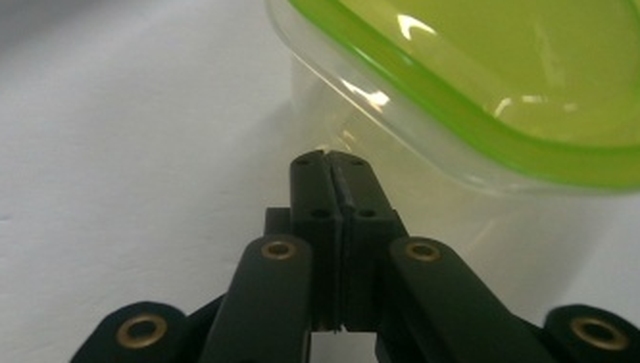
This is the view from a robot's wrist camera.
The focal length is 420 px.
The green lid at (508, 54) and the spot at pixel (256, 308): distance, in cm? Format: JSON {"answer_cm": 15.8}
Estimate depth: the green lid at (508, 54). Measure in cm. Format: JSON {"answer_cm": 17.5}
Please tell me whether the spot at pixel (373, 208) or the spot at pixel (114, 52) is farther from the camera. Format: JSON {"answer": "spot at pixel (114, 52)"}
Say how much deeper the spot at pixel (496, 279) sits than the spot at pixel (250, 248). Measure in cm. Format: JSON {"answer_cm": 5.4}
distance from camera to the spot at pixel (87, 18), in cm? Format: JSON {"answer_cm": 14.8}
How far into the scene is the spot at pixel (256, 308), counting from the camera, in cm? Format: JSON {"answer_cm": 6.2}
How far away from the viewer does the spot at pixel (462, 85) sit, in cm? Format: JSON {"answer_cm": 16.3}
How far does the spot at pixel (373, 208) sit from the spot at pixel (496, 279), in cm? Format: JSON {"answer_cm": 6.6}
